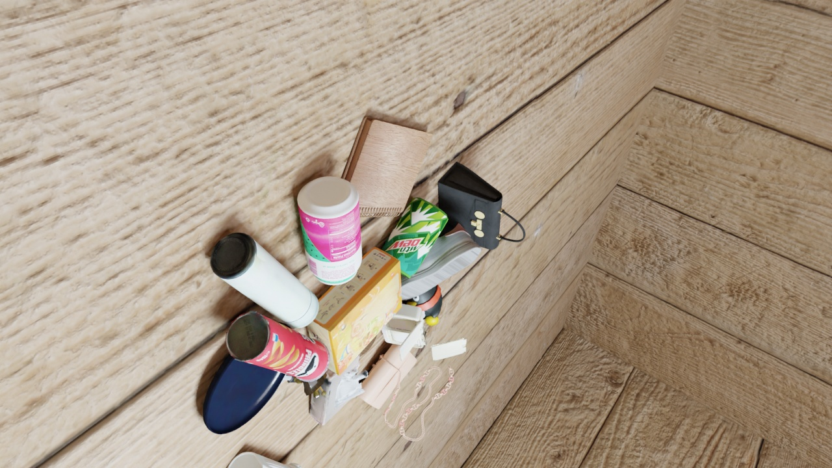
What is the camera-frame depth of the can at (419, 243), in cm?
117.1
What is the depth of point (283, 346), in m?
0.875
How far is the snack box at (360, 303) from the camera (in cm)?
110.2
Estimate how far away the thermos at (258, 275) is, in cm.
86.1
